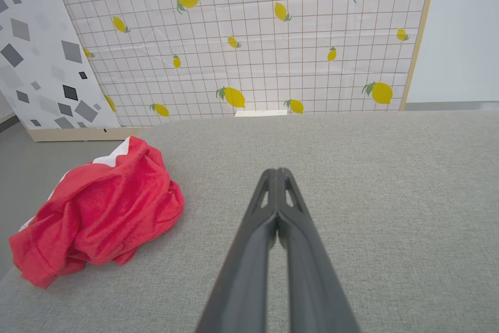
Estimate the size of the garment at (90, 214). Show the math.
Actual span ≈ 11.5 cm
Edges: (67, 172), (119, 264)
Span in the image = √((119 − 67)² + (264 − 172)²) = 106 px
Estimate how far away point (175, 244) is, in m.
0.26
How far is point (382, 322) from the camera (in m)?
0.19
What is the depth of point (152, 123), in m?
1.10
